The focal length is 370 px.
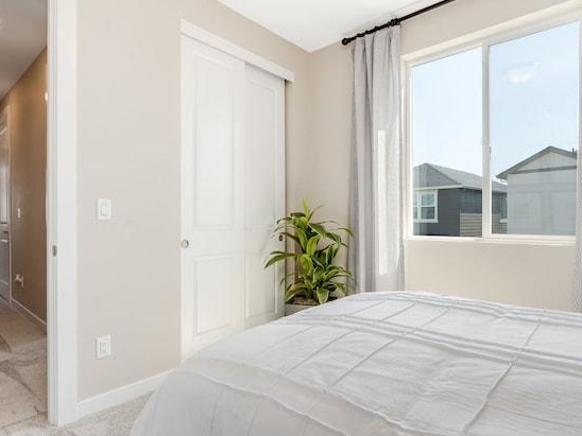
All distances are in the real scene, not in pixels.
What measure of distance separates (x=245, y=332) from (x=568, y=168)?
2392 millimetres

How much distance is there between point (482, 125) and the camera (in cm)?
271

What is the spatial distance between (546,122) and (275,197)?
2110mm

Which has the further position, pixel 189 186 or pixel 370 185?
pixel 370 185

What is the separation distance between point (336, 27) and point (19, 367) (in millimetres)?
3560

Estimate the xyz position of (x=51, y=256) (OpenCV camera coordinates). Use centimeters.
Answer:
(-122, 20, 188)

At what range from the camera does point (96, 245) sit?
1990 millimetres

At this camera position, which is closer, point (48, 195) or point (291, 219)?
point (48, 195)

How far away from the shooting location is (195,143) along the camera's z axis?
2.63 metres

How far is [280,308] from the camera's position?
11.0ft

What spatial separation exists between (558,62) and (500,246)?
128 cm

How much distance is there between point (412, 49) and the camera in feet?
9.59

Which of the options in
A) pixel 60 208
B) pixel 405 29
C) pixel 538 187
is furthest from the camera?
pixel 405 29

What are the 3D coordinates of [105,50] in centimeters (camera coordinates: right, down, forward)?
(-103, -93, 206)

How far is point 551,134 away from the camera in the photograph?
96.0 inches

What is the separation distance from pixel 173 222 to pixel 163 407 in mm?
1579

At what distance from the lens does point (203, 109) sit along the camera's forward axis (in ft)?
8.78

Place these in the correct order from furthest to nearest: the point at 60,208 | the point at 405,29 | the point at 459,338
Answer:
the point at 405,29
the point at 60,208
the point at 459,338

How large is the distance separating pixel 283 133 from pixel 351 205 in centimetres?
93

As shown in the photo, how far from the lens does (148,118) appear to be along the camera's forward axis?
2.25m

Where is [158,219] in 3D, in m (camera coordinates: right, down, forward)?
(-0.82, 0.01, 2.29)

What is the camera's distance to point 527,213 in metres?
2.51

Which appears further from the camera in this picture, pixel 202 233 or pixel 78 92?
pixel 202 233
